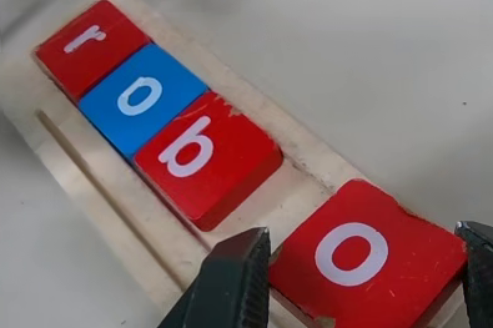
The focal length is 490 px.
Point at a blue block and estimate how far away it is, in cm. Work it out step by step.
Position in the image: (130, 105)
Edges: (101, 132), (179, 63)
Apparent size = √((179 − 101)² + (132 − 63)²) = 104 px
Real size ≈ 3.2 cm
Depth = focal length × real size ÷ apparent size = 490 × 3.2 ÷ 104 = 15.1 cm
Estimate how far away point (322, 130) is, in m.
0.149
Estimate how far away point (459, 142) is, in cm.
13.8
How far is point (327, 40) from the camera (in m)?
0.166
